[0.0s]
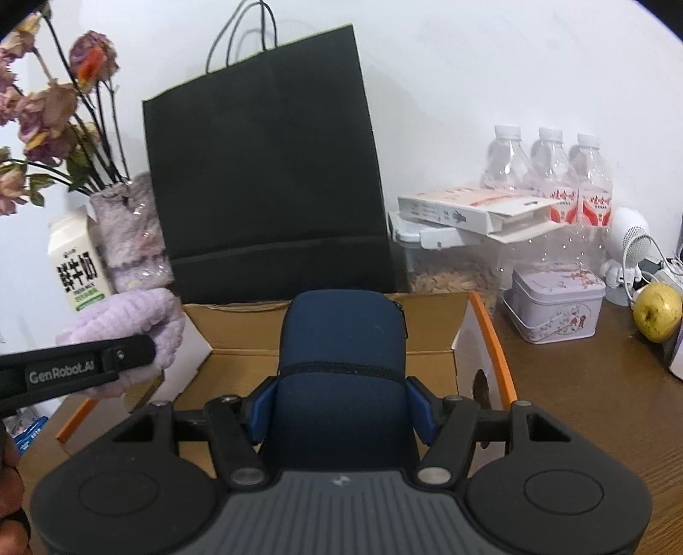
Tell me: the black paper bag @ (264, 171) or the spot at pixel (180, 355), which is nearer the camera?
The black paper bag @ (264, 171)
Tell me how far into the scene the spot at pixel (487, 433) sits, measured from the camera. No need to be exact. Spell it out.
Eight centimetres
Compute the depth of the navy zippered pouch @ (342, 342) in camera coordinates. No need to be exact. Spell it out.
Fourteen centimetres
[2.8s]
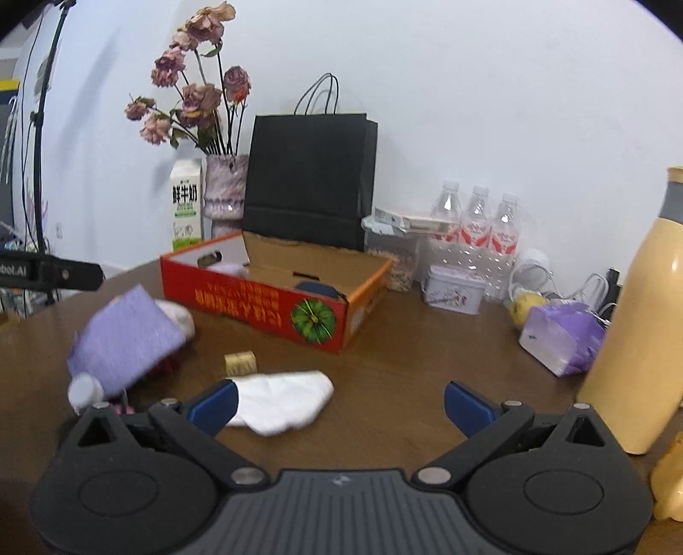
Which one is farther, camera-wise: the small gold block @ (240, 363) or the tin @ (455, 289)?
The tin
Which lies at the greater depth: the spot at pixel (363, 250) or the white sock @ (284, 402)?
The spot at pixel (363, 250)
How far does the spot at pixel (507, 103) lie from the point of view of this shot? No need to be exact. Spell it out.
Forty-eight centimetres
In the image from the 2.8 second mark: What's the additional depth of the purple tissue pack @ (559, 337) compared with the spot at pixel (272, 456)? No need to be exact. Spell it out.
Thirteen centimetres
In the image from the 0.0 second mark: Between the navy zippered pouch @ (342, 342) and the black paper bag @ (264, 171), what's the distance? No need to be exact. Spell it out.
Twenty-one centimetres
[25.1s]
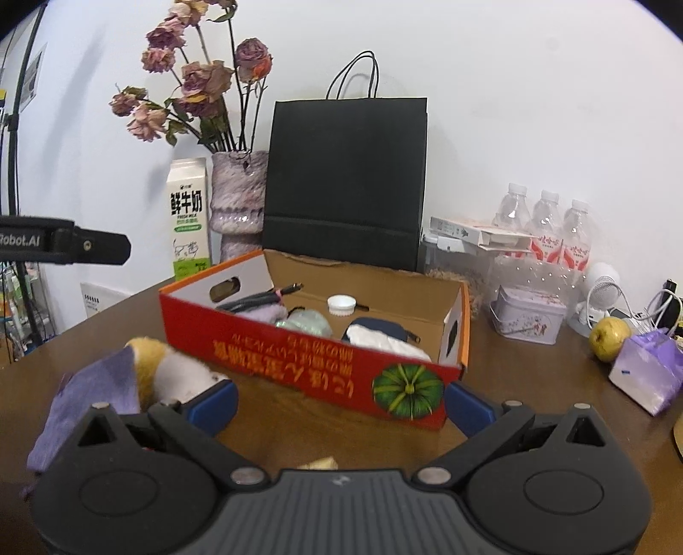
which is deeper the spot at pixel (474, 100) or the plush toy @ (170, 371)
The spot at pixel (474, 100)
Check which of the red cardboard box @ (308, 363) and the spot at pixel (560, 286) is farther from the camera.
The spot at pixel (560, 286)
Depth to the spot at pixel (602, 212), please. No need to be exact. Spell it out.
Forty-one centimetres
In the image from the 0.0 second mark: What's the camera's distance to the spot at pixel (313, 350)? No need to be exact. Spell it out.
Fourteen centimetres
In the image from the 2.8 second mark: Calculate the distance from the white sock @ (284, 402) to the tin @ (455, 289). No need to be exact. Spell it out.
Thirty-seven centimetres
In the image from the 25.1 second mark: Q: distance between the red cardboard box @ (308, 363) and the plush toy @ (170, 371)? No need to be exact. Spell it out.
Twelve centimetres
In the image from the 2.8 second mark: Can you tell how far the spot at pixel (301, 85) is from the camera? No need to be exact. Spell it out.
Fifty-nine centimetres
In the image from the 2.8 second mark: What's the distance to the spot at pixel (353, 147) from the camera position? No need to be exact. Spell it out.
Fifty-one centimetres
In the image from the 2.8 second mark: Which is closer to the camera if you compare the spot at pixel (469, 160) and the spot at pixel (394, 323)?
The spot at pixel (394, 323)
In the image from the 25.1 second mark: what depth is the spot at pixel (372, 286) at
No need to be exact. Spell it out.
Forty-seven centimetres
